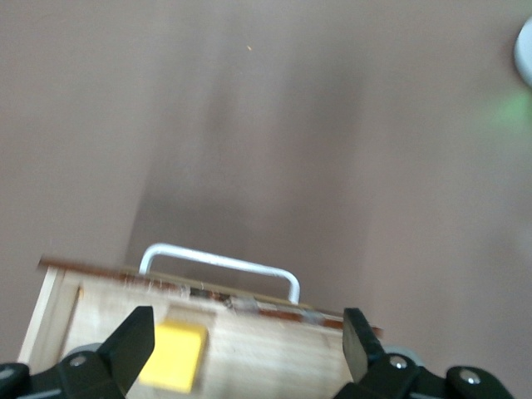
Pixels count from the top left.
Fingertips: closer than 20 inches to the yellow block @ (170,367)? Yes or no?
Yes.

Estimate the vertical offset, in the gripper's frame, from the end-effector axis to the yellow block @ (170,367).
Down by 4.9 inches.

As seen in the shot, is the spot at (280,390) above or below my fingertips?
Below.

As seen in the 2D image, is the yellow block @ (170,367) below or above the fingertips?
Below.

